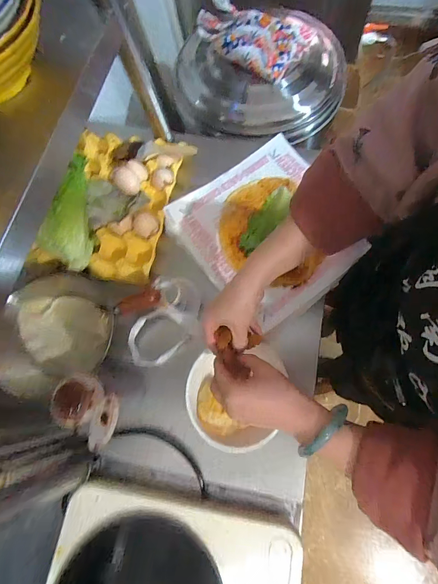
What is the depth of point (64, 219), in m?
0.508
